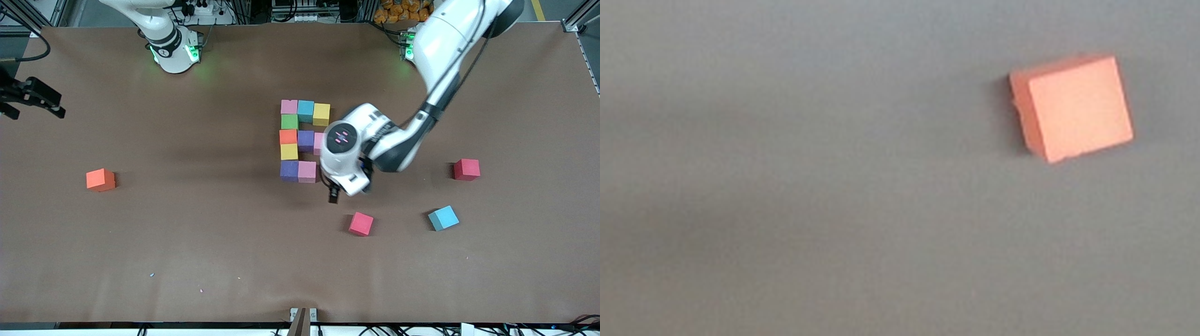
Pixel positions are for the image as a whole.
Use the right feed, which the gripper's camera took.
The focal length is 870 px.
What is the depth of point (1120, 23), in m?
0.650
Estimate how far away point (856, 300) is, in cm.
66.4
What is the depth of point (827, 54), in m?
0.649
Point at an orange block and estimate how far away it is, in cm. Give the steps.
Position in the image: (1073, 108)
Edges: (1059, 61), (1082, 155)
Apparent size = √((1082 - 1059)² + (155 - 61)²) = 97 px
Physical size ≈ 6.6 cm
Depth = focal length × physical size / apparent size = 870 × 6.6 / 97 = 59.2 cm
